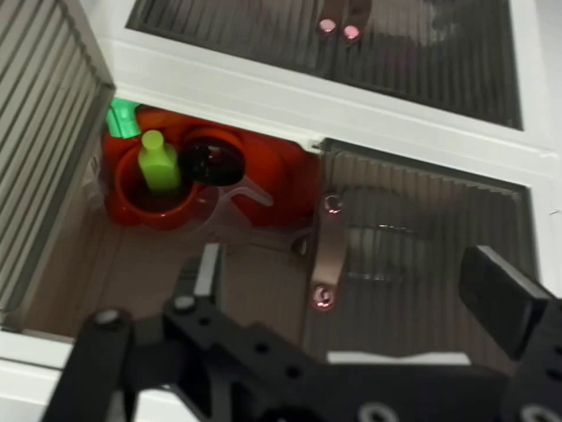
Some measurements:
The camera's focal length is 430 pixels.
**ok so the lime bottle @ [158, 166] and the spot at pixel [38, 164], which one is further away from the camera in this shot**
The lime bottle @ [158, 166]

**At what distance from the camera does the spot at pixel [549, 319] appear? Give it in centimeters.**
11.5 centimetres

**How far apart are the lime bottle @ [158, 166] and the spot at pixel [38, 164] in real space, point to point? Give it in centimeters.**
16.5 centimetres

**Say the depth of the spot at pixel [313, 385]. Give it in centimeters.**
8.1 centimetres

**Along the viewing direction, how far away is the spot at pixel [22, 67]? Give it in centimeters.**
25.5 centimetres

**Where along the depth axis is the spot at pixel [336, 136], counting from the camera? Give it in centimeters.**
38.7 centimetres

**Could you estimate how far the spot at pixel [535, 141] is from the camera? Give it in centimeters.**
43.3 centimetres

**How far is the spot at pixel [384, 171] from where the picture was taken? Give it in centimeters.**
38.8 centimetres

